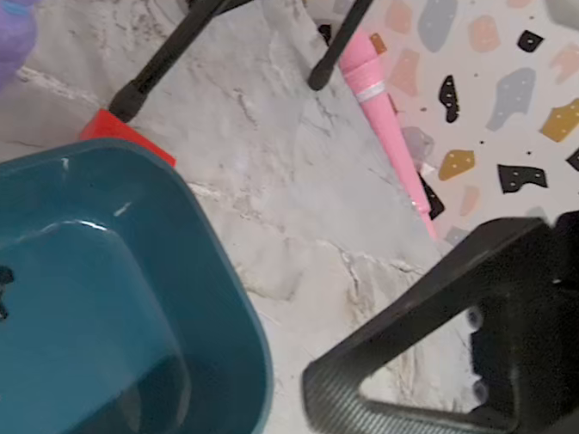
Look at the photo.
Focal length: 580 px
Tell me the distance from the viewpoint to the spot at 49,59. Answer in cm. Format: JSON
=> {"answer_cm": 35.6}
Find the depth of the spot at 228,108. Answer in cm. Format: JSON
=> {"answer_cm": 46.3}
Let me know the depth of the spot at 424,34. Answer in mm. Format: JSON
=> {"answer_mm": 630}
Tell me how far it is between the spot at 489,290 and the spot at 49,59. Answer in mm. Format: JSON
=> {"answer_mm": 307}
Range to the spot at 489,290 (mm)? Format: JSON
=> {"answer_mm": 152}
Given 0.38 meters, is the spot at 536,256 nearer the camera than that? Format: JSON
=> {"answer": true}
